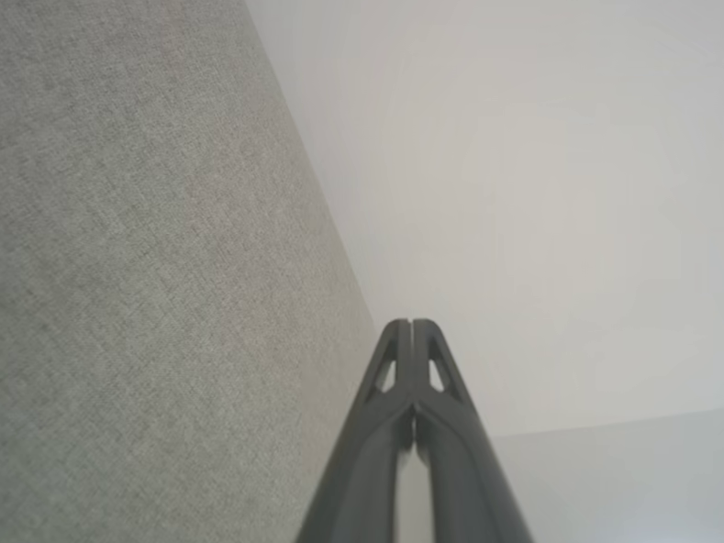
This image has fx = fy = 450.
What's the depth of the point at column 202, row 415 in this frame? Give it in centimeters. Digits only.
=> 20.7
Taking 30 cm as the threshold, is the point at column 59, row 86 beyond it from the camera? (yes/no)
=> no
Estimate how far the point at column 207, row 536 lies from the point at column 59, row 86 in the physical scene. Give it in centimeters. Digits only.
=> 18.9
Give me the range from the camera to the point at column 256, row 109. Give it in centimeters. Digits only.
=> 34.5
